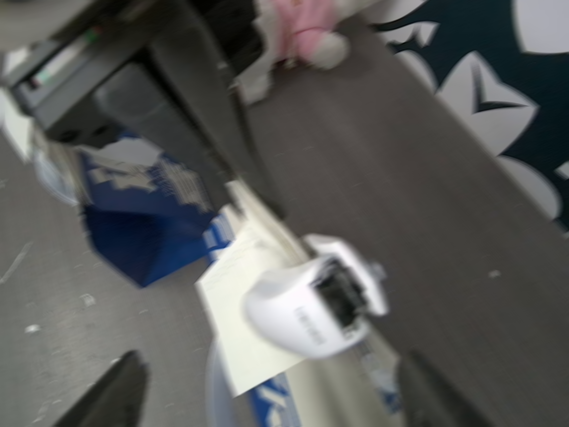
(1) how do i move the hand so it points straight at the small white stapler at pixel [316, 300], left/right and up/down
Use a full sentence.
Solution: For the TCP to aim directly at the small white stapler at pixel [316, 300], the required in-plane correction is 9mm right and 23mm up.
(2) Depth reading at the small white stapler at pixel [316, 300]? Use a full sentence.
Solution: The estimated depth of the small white stapler at pixel [316, 300] from the camera is 86mm.
